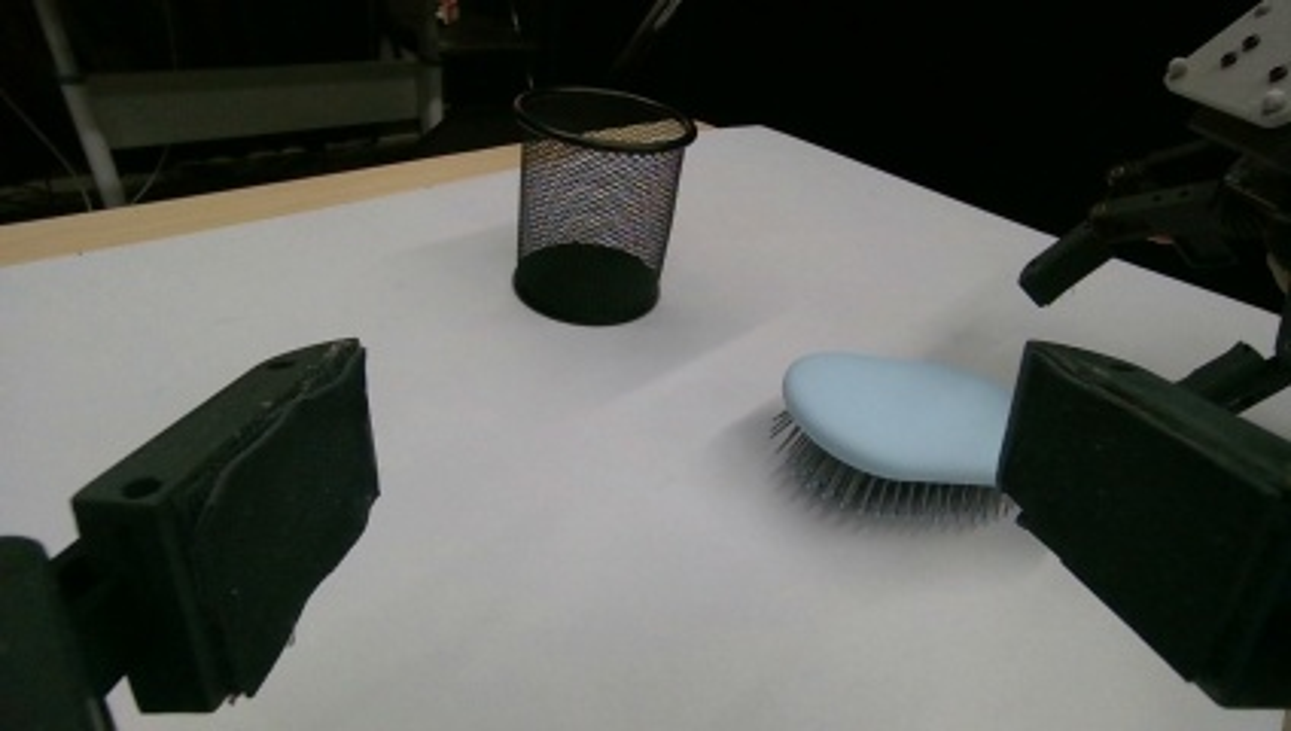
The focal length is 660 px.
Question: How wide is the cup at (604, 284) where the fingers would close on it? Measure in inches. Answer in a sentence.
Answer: The true width of the cup at (604, 284) is 3.0 inches.

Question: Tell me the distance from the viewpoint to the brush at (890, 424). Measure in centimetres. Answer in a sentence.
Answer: Seen from the camera, the brush at (890, 424) lies at a depth of 25.5 centimetres.

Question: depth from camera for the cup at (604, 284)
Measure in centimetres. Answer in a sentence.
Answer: Relative to the camera, the cup at (604, 284) sits at a depth of 33.7 centimetres.

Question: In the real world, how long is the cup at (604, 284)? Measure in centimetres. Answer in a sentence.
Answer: Physically, the cup at (604, 284) is about 12.8 centimetres in length.

